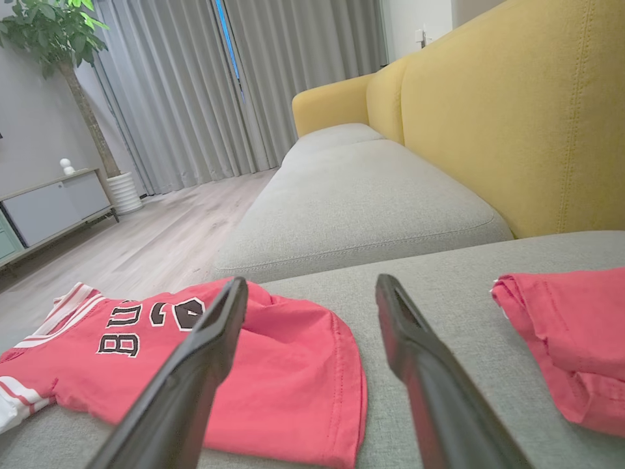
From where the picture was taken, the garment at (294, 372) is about 0.2 m away.
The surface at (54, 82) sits 2.9 m from the camera.
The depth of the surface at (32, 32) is 2.5 m.
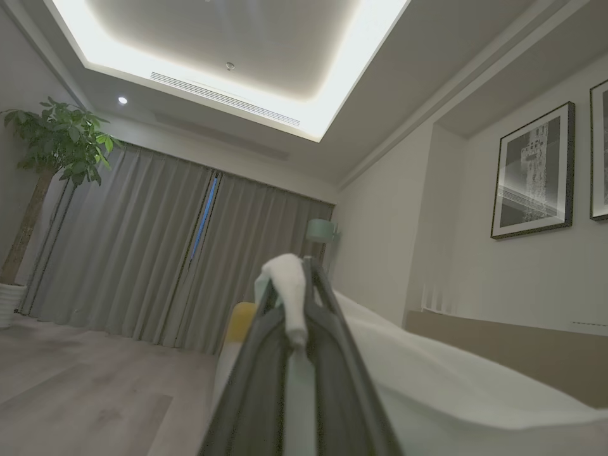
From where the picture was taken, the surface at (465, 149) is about 2.2 m away.
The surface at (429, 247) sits 1.9 m from the camera.
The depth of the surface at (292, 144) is 3.3 m.
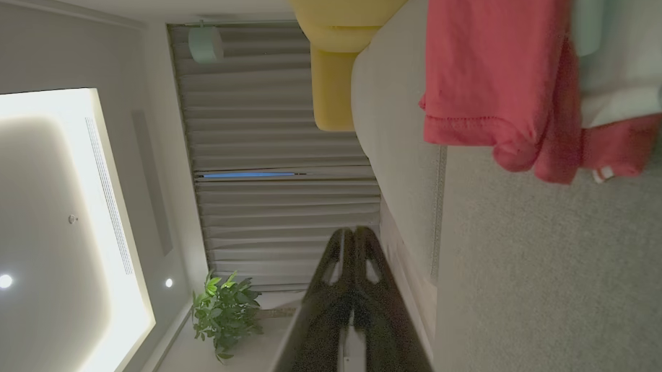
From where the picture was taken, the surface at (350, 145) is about 3.8 m away.
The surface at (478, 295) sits 0.3 m from the camera.
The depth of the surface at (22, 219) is 2.3 m.
